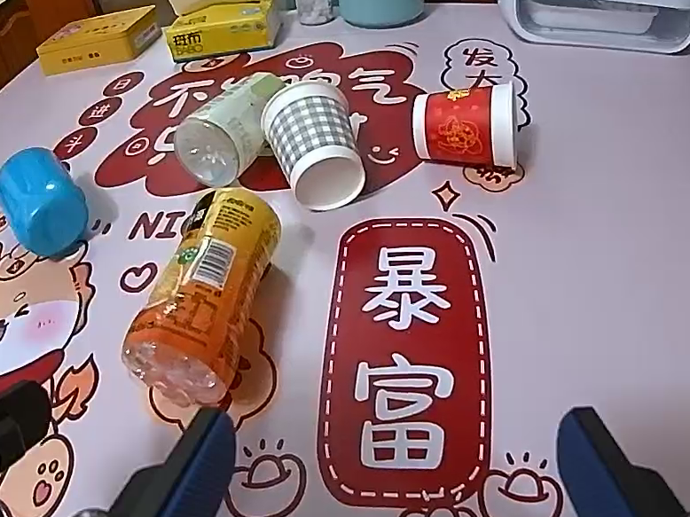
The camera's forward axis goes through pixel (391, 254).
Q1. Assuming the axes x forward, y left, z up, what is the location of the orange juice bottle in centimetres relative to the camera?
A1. (25.4, 10.5, -3.4)

